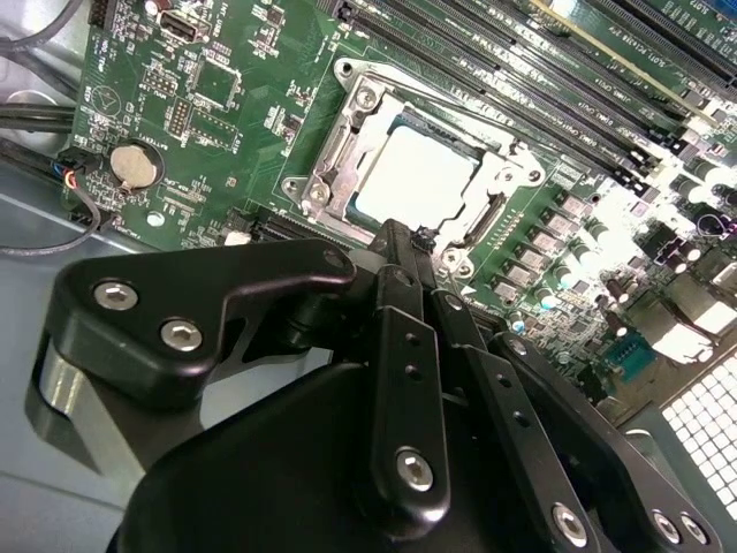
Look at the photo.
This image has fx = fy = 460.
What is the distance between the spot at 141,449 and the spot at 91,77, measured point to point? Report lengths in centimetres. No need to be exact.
Estimated: 18 centimetres.

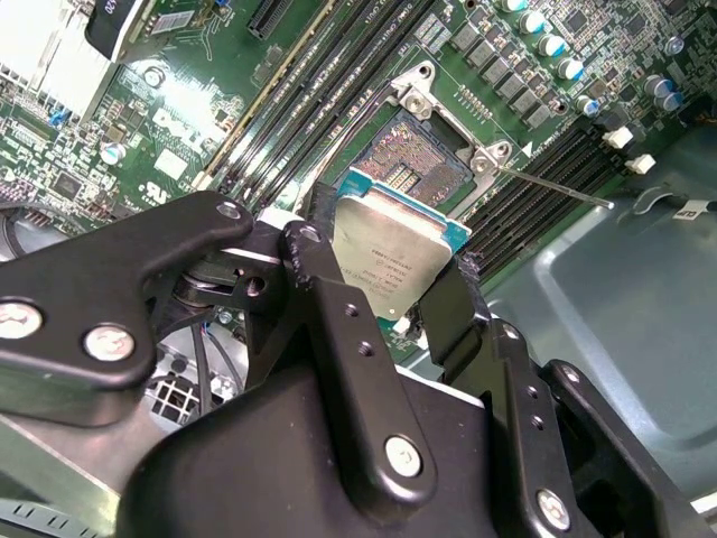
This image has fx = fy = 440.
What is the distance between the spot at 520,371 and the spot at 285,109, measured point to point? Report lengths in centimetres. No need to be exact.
Estimated: 16 centimetres.

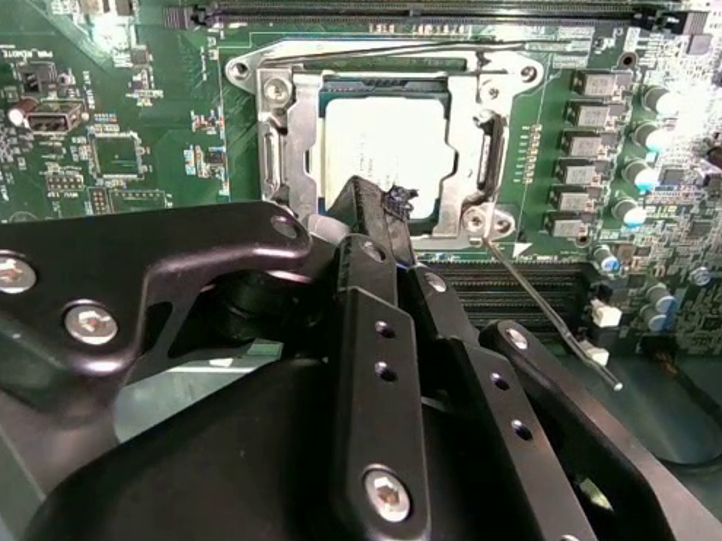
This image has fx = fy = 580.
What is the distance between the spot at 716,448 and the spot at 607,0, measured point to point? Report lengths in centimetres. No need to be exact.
Estimated: 16 centimetres.

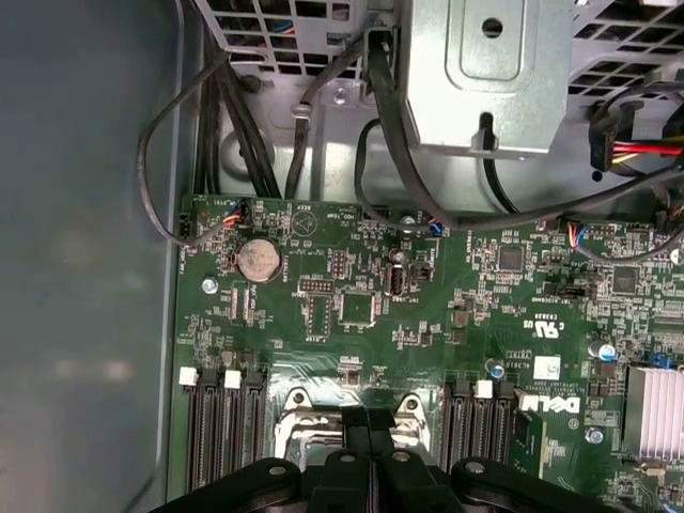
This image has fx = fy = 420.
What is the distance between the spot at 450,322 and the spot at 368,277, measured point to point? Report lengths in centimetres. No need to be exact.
Estimated: 5 centimetres.

